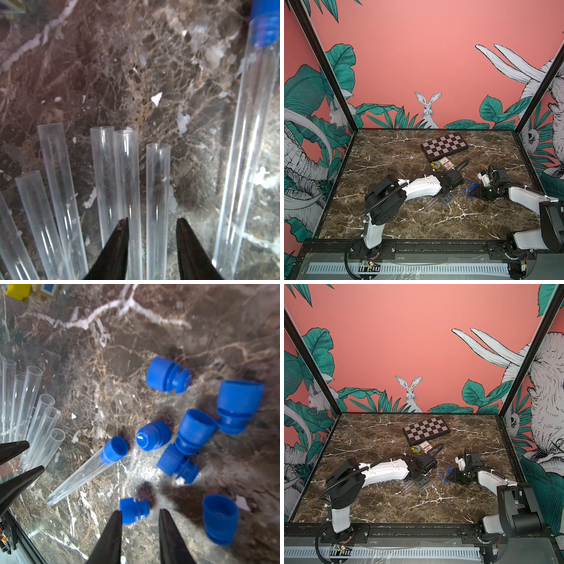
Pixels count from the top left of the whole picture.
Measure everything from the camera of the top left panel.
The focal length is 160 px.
Compute the distance along the gripper's forward axis from the finger tips to the capped tube located at (x=248, y=146). Give it in centimetres.

Roughly 2.1 cm.

What horizontal-and-vertical displacement aligns the gripper with the capped tube located at (x=248, y=146)? Give it in centimetres.

Just 6.0 cm right and 4.0 cm up.

